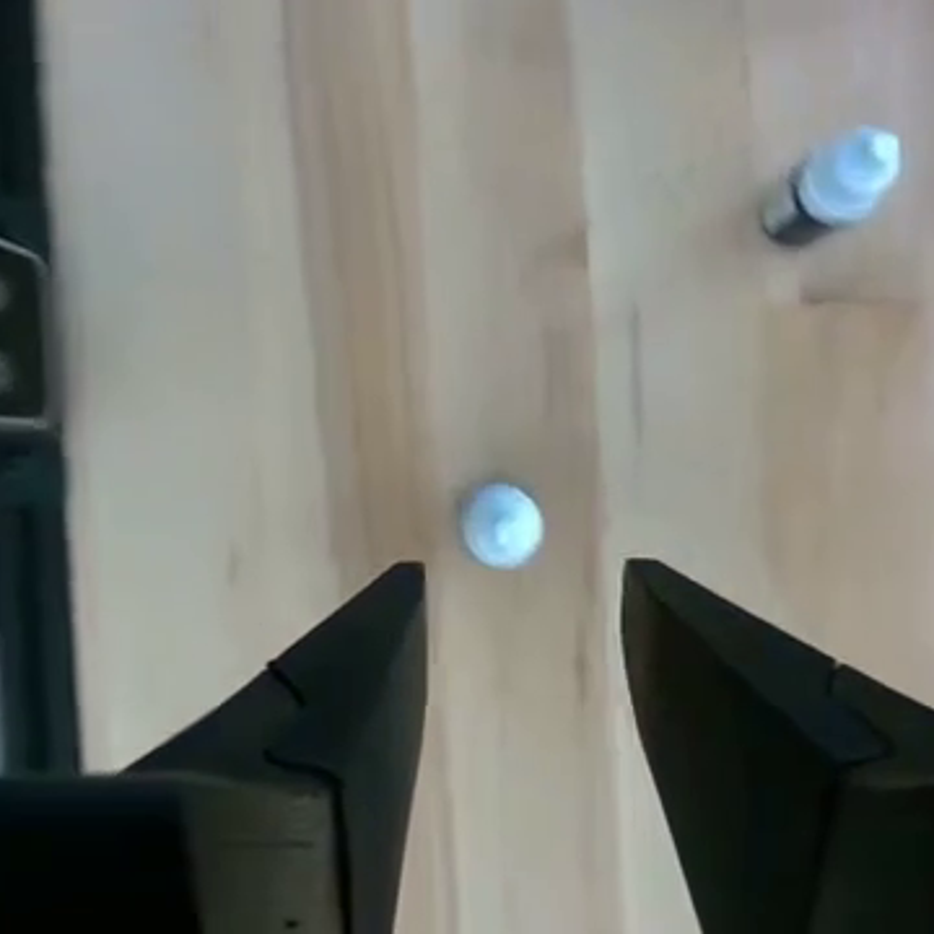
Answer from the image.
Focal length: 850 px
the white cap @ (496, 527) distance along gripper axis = 8.6 cm
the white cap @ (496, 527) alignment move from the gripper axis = Left 0.2 cm, down 2.9 cm
